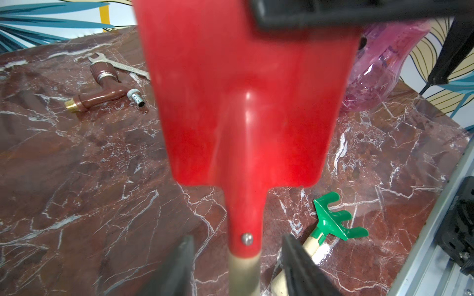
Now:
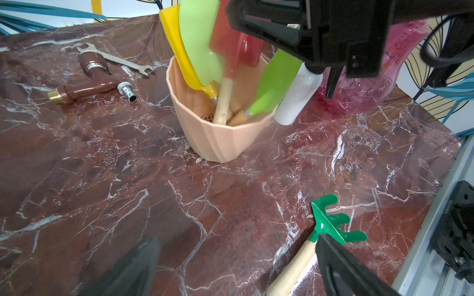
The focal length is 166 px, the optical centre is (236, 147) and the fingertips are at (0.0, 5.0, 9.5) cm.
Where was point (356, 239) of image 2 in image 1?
[358, 235]
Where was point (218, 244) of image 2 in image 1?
[225, 240]
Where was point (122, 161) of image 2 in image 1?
[133, 164]
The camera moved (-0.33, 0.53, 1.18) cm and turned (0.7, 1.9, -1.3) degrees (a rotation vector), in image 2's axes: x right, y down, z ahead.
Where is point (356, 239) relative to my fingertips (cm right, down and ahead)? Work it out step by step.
Match in image 1: (358, 235)
Lens distortion: small
With the camera's turn undone = (358, 235) rotated by (-0.7, -1.9, 1.3) degrees = (348, 238)
Parallax in x = 348 − 356 = -8 px, too small to triangulate
Estimated depth ≈ 24.2 cm
Right of the camera ≈ 17.6 cm
Down from the camera ≈ 12.6 cm
From the fingertips = (right, down, depth) − fingertips = (17.6, 12.6, 24.2) − (0.0, 5.0, 9.5) = (17.6, 7.6, 14.7) cm
Between the fingers? no
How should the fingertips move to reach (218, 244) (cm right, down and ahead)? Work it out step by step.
Match in image 1: (225, 240)
Lens distortion: small
With the camera's turn undone = (225, 240) rotated by (-0.7, -1.9, 1.3) degrees = (217, 243)
Parallax in x = 217 − 218 = -1 px, too small to triangulate
Estimated depth ≈ 22.9 cm
Right of the camera ≈ -2.5 cm
Down from the camera ≈ 12.5 cm
From the fingertips = (right, down, depth) − fingertips = (-2.5, 12.5, 22.9) − (0.0, 5.0, 9.5) = (-2.5, 7.5, 13.4) cm
Between the fingers? no
